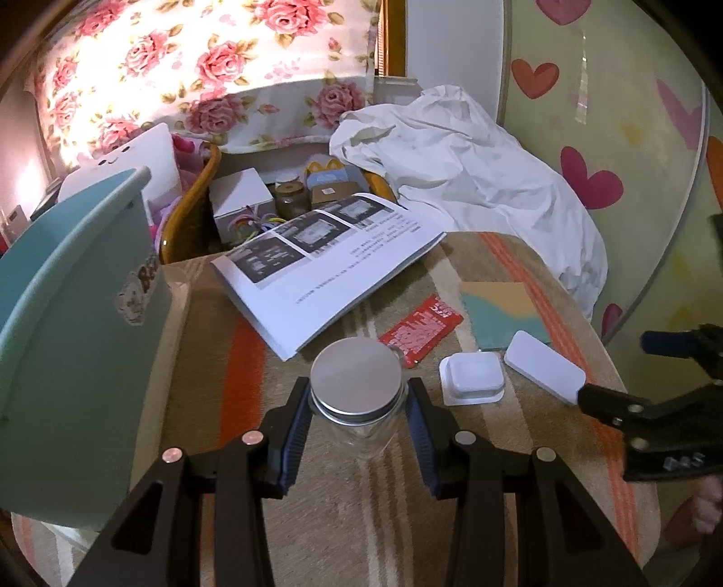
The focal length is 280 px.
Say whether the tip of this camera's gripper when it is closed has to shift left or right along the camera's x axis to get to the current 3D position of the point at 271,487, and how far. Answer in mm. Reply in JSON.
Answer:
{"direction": "left", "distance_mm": 23}

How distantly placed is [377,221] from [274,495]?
274mm

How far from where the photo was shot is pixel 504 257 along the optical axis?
0.999ft

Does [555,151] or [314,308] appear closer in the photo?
[314,308]

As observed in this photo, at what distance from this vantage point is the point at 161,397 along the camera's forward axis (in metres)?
0.188

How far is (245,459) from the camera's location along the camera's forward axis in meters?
0.066

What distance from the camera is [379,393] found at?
0.318ft

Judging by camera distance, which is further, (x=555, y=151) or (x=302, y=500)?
(x=555, y=151)

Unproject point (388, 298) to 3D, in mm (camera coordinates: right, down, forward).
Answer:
(31, -12, 263)

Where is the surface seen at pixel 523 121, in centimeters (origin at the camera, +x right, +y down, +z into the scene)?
(59.1, -67.1, 67.2)

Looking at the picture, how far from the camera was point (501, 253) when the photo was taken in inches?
12.22

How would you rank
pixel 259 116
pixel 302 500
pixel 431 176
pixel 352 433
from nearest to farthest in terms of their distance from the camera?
pixel 352 433
pixel 302 500
pixel 431 176
pixel 259 116

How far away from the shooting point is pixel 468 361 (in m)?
0.203

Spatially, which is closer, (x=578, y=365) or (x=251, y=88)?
(x=578, y=365)

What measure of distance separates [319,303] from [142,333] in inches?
6.46

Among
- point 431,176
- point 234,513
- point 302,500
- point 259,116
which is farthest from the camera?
point 259,116

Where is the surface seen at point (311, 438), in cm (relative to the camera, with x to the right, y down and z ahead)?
(-3.1, 9.0, 17.9)

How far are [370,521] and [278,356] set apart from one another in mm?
147

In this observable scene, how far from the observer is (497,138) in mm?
548

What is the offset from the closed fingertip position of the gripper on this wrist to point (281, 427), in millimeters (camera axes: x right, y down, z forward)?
(-24, 3, -48)

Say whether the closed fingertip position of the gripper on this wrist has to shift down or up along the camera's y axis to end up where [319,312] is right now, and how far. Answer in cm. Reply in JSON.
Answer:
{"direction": "up", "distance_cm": 3.4}

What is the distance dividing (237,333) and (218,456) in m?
0.182

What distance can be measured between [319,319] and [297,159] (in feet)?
2.699

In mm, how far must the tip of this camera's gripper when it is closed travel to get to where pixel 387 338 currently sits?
104

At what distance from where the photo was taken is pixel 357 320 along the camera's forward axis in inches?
9.70

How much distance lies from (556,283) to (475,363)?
183mm

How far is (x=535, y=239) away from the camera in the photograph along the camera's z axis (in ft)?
1.636
